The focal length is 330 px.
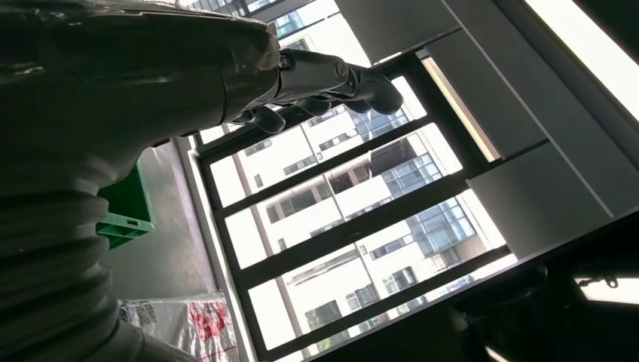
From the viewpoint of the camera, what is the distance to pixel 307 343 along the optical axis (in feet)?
8.74

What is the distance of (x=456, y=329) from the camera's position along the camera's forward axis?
0.32 metres

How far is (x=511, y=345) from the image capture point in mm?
309

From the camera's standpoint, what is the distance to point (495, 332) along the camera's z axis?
1.032 feet

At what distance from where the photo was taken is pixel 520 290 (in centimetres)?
32.2

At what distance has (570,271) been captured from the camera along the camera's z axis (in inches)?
12.57
